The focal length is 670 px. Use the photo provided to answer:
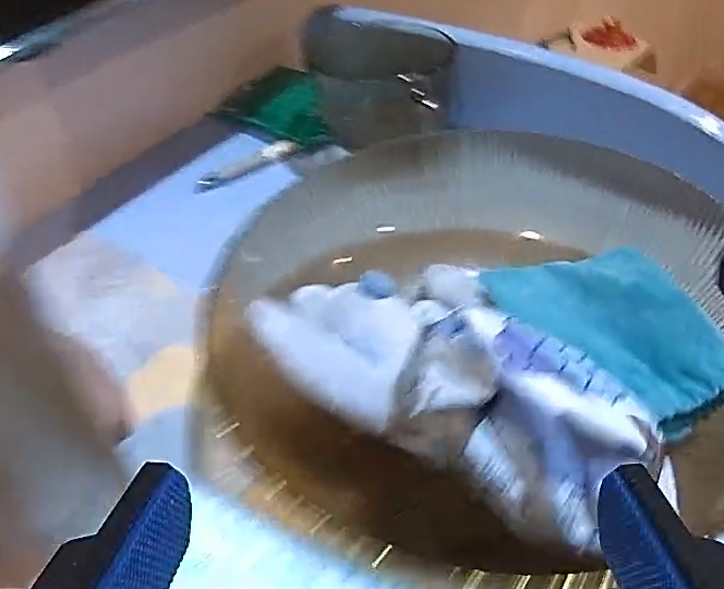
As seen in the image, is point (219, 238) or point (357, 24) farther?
point (357, 24)

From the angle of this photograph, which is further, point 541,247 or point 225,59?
point 225,59

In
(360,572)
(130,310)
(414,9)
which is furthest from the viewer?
(414,9)

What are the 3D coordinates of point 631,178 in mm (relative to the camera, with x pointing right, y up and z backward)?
(156, 68, -363)

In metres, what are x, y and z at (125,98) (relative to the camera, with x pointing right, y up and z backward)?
(-0.193, 0.159, -0.507)

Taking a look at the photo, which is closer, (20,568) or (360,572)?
(360,572)

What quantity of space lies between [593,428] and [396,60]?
38.8cm

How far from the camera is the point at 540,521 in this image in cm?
21.1

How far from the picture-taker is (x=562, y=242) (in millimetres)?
391

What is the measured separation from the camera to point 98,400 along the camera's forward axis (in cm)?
29.9

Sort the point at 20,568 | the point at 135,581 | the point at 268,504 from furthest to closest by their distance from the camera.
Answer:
the point at 20,568
the point at 268,504
the point at 135,581

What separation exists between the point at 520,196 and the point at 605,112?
0.346 ft

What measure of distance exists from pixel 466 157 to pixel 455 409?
0.23m

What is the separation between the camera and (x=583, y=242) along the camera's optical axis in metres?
0.38

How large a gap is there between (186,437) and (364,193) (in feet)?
0.56

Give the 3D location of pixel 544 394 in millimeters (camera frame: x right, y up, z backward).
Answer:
(59, -32, -209)

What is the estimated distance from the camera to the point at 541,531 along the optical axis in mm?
211

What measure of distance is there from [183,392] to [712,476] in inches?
10.25

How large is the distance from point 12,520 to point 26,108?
34.7cm

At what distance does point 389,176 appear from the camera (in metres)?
0.39

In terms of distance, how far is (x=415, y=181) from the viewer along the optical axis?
399 millimetres

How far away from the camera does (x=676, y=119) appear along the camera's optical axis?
1.316 feet

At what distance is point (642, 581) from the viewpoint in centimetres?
9.3
